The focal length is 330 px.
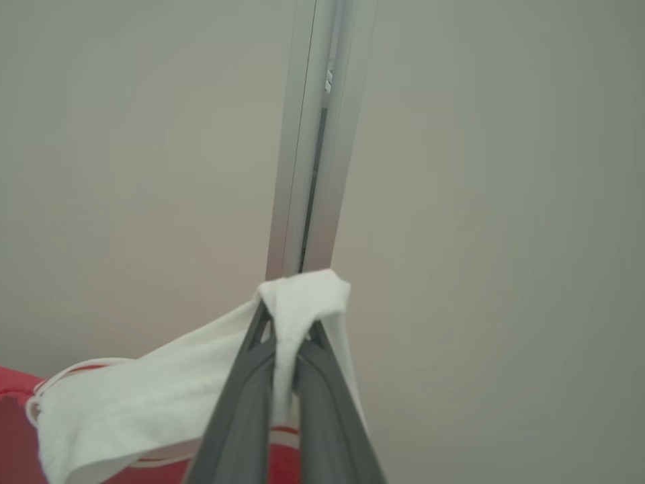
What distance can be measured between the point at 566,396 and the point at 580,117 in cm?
26.4

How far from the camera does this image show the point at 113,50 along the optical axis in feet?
1.186

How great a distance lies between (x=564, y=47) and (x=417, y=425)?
15.64 inches

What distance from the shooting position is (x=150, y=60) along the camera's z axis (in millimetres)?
358

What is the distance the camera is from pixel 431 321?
0.366 m

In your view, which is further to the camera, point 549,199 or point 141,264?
point 141,264

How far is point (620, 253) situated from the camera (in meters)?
0.317

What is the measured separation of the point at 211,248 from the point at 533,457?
1.372 ft

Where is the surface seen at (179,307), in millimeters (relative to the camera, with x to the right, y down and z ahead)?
(-186, 86, 411)

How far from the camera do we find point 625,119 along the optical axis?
11.66 inches

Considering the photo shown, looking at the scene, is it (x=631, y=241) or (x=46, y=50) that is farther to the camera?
(x=46, y=50)

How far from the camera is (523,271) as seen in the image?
0.337 meters

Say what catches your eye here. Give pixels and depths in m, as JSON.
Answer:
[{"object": "metal post", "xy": [311, 134], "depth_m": 0.353}]

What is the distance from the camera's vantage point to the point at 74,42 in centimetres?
36.6

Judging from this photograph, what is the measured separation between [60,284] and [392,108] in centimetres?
50.1

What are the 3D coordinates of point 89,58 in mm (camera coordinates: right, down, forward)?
(-287, -228, 368)

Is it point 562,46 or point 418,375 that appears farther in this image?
point 418,375

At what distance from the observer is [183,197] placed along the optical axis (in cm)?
38.3
